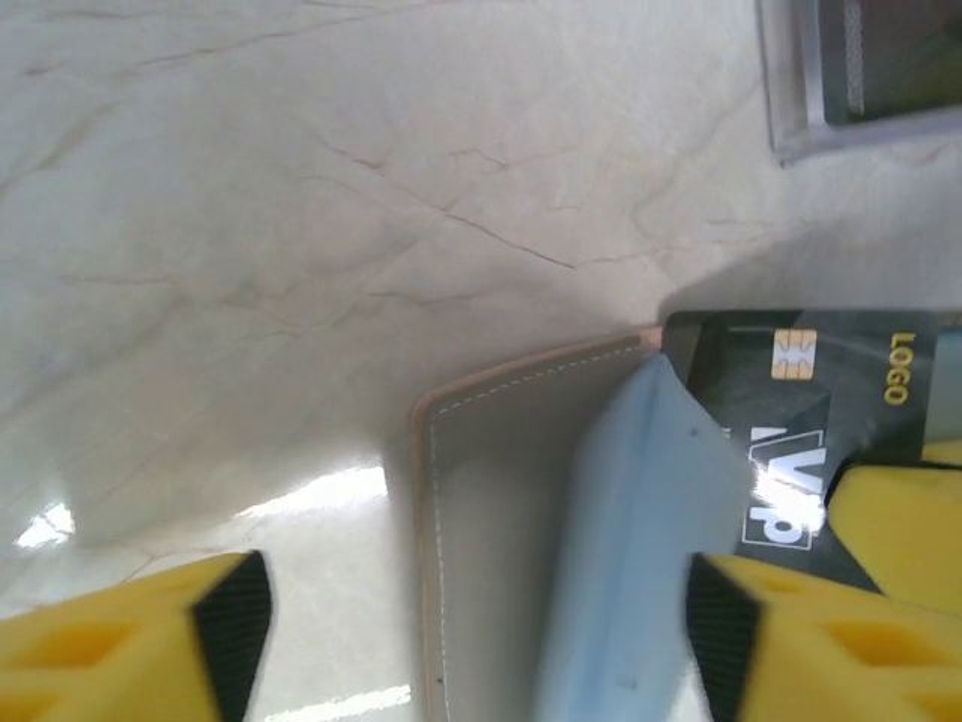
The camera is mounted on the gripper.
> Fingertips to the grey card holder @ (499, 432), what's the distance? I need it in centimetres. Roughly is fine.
4
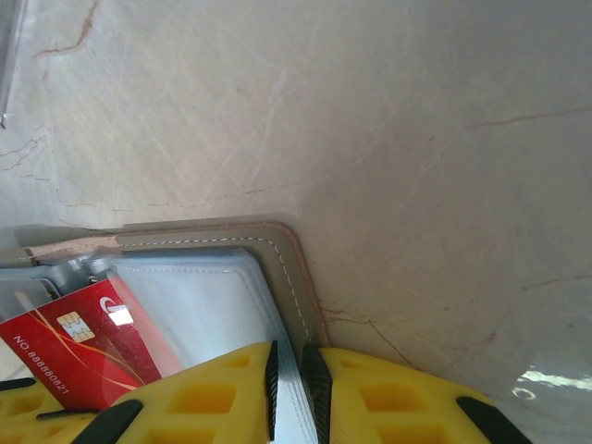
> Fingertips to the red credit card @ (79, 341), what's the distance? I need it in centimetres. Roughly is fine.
8
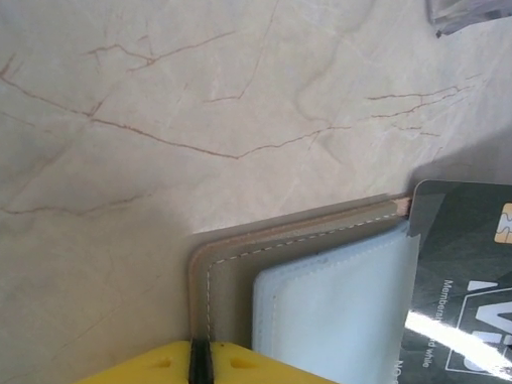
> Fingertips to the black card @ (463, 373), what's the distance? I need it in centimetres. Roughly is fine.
8
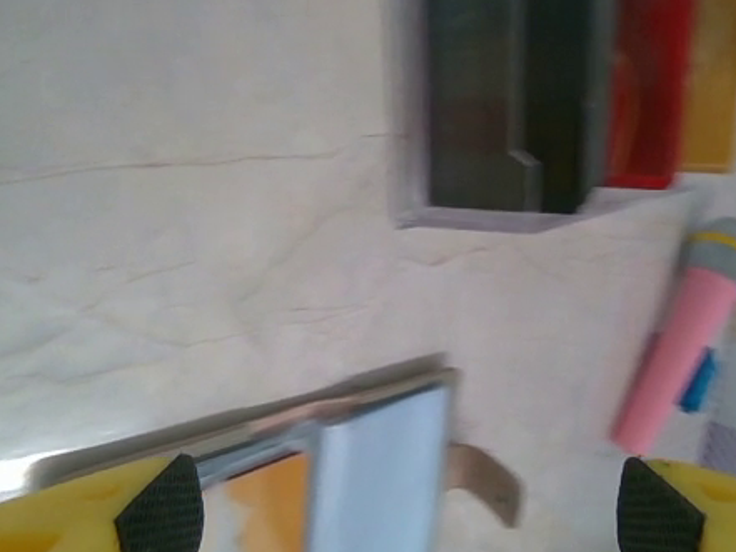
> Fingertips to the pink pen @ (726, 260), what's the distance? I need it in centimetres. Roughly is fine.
40
